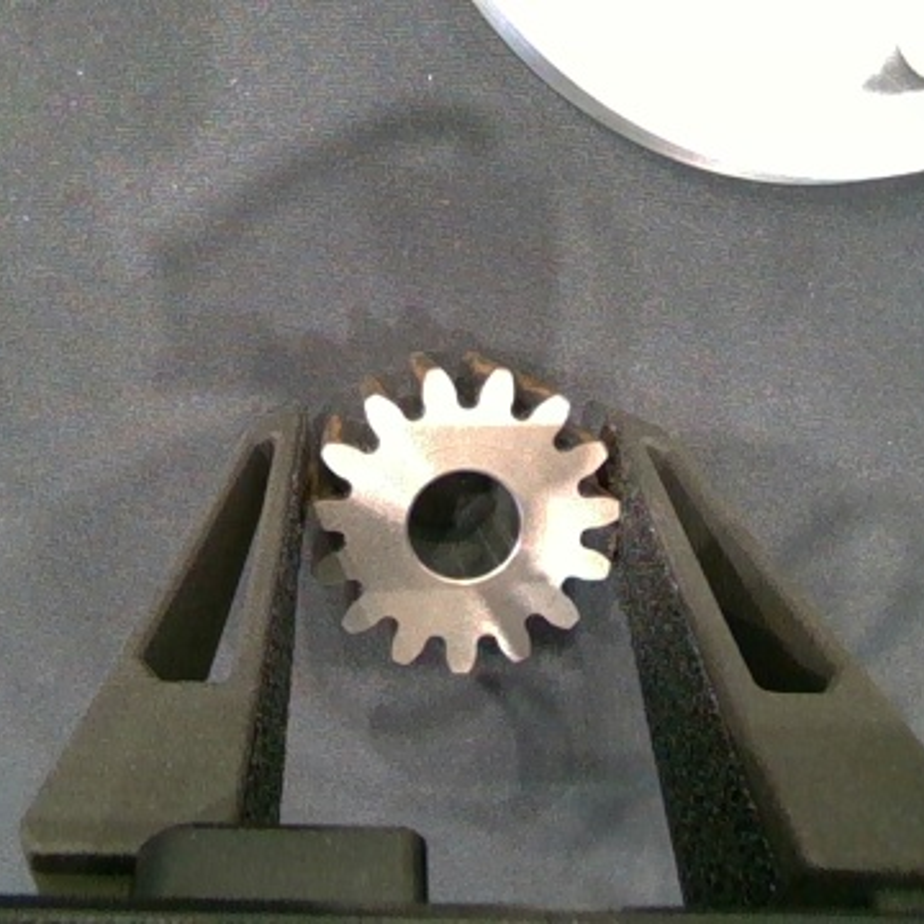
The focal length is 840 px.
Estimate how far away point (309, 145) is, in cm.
12.1
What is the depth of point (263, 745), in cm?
7.6
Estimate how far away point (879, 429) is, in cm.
13.9
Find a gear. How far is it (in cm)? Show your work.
Pixel: (465, 514)
Edge pixels: (452, 668), (481, 361)
Size in pixels = sqrt((481 - 452)^2 + (668 - 361)^2) = 308 px
Real size: about 4.4 cm
Distance from the camera = focal length * real size / size in pixels = 840 * 4.4 / 308 = 12.0 cm
